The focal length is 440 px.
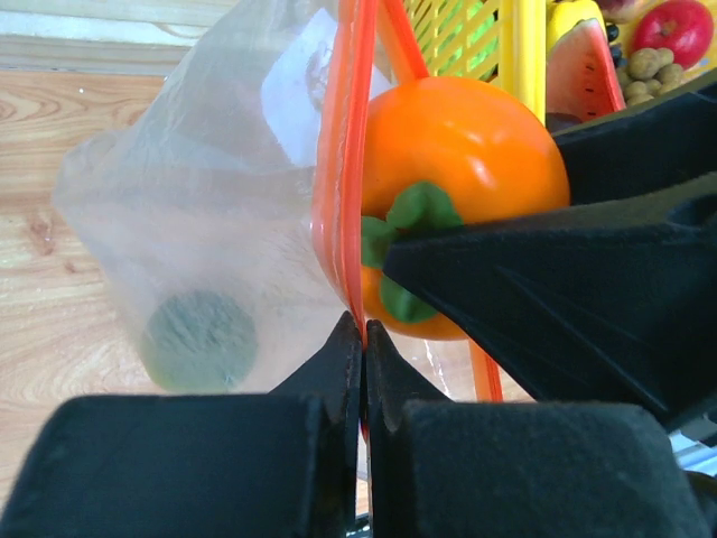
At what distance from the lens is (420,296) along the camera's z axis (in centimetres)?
12.4

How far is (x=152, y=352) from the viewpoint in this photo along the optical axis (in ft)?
1.153

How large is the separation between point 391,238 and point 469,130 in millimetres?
36

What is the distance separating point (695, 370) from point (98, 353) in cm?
37.9

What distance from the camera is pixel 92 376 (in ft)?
1.113

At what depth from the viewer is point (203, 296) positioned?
0.352 m

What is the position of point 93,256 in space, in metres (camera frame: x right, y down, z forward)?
(-0.214, -0.013, 0.341)

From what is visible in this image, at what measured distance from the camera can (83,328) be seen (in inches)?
13.31

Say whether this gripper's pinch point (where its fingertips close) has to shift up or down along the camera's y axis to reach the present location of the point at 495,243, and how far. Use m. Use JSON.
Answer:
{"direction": "up", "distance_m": 0.025}

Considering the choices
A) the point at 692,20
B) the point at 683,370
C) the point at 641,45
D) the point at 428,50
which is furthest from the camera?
the point at 641,45

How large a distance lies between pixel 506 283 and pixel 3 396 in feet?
1.248

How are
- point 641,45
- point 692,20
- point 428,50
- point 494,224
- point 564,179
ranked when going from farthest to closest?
point 641,45 → point 692,20 → point 428,50 → point 564,179 → point 494,224

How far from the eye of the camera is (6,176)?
0.323 m

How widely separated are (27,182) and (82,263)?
2.83 inches

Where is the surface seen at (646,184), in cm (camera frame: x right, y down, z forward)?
(8.8, -2.8, 13.6)

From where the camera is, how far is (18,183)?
326 mm

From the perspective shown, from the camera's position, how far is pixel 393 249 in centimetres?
12.3

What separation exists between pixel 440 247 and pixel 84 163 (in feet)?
1.101

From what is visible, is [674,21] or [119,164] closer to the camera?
[119,164]

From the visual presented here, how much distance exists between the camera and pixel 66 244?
336 mm

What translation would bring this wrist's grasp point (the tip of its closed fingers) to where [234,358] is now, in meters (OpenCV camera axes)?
(-0.107, 0.052, 0.212)

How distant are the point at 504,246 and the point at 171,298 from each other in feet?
1.040

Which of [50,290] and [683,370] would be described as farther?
[50,290]

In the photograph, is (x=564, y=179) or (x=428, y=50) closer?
(x=564, y=179)

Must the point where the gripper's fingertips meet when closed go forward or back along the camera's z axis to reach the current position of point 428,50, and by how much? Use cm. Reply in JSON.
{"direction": "forward", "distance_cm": 17.4}

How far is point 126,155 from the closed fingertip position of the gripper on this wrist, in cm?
28.3

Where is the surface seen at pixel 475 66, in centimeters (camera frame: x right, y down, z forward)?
(6.6, -12.4, 26.1)
